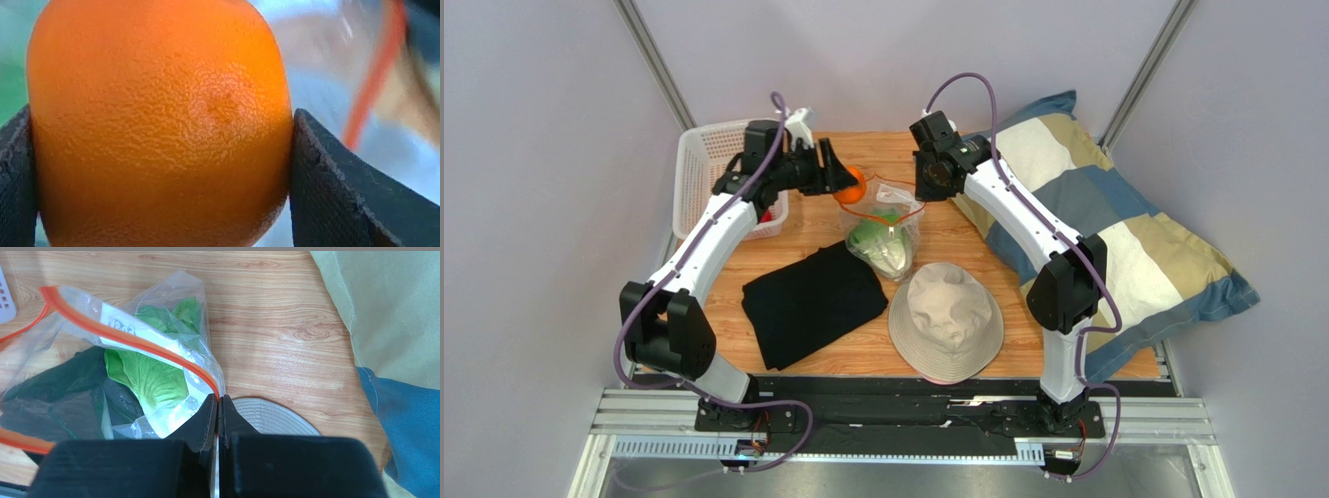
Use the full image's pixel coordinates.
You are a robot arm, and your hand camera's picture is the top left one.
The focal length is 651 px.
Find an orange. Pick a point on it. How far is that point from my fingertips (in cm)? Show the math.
Where the fingertips would meet: pixel (168, 125), depth ~ 14.9 cm
Orange: pixel (162, 123), depth ~ 12.1 cm
Ahead = object depth - fingertip depth = 12.1 - 14.9 = -2.8 cm
Right of the fingertips ~ -0.1 cm
Down from the fingertips ~ -0.4 cm
Total distance = sqrt(ahead**2 + right**2 + down**2) = sqrt((-2.8)**2 + (-0.1)**2 + (-0.4)**2) = 2.8 cm
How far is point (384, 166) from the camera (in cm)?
36.7
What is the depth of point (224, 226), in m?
0.13
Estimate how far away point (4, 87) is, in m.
0.37
